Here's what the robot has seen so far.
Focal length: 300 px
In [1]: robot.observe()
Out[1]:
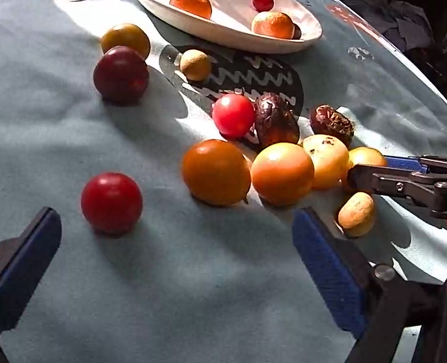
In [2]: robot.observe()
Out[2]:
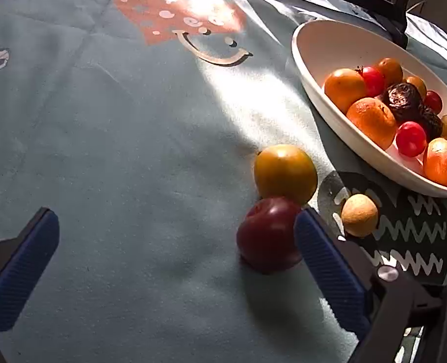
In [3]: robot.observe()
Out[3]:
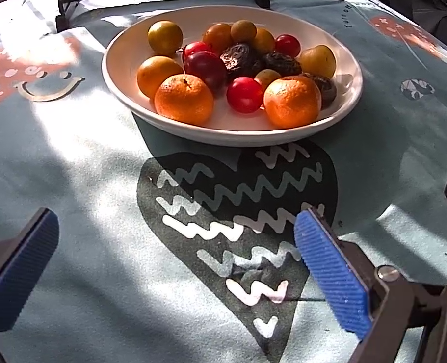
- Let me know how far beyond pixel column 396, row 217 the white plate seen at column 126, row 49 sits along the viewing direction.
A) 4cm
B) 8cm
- B) 8cm
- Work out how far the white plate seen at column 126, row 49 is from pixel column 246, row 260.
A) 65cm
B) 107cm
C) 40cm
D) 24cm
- D) 24cm
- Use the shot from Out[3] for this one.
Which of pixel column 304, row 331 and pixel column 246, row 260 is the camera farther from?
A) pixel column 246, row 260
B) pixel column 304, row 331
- A) pixel column 246, row 260
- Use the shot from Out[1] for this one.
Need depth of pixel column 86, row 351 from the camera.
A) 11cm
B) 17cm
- A) 11cm
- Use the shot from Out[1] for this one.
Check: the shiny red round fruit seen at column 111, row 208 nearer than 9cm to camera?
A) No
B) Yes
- A) No
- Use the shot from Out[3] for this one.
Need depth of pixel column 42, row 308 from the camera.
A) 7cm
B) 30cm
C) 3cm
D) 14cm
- D) 14cm
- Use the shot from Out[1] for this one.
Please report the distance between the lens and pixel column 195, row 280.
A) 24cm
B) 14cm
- B) 14cm
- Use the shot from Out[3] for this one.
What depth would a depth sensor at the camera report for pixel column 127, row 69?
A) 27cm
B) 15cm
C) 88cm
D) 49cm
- A) 27cm
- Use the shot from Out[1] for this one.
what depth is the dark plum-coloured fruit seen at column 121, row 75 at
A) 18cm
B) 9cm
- A) 18cm
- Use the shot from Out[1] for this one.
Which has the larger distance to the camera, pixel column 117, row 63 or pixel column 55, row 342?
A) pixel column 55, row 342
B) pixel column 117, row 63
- B) pixel column 117, row 63
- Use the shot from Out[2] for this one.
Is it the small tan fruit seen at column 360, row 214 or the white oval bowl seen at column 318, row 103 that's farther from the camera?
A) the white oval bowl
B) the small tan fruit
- A) the white oval bowl
